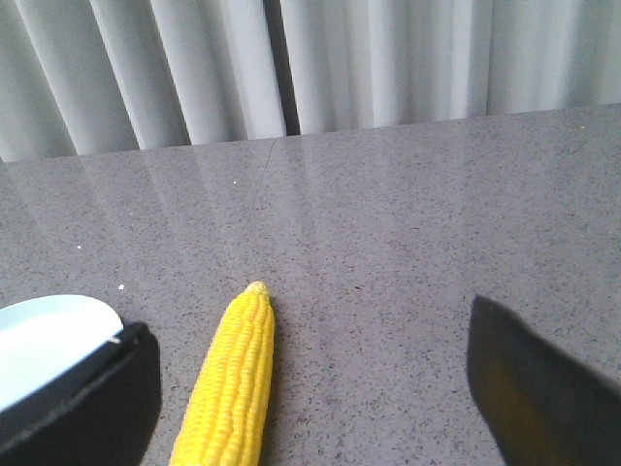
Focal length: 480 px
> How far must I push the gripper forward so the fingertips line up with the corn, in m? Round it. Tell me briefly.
Around 0.15 meters forward.
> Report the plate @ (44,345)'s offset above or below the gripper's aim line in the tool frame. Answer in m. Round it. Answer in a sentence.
It's 0.17 meters down.
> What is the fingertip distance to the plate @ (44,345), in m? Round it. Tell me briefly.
Looks like 0.39 meters.
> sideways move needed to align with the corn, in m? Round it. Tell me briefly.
Looks like 0.05 meters left.
